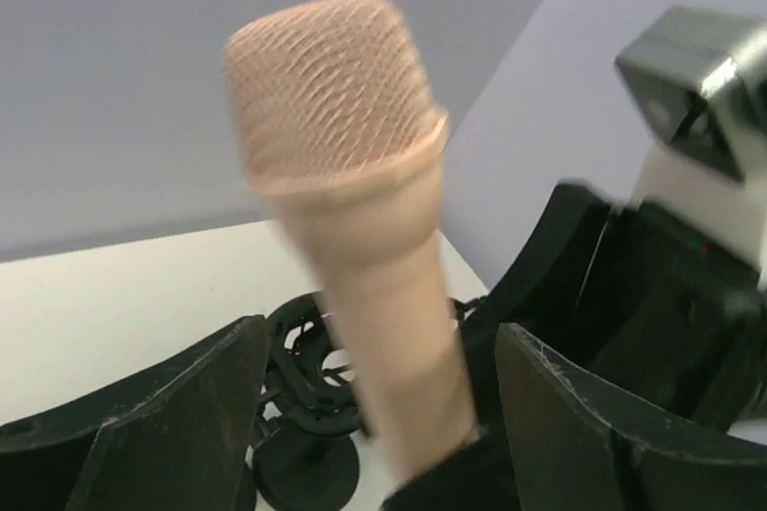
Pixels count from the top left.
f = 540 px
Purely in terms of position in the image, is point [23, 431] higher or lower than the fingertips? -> Lower.
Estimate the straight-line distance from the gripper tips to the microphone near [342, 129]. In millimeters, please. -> Roughly 61 mm.
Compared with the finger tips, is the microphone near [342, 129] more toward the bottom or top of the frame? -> Top.
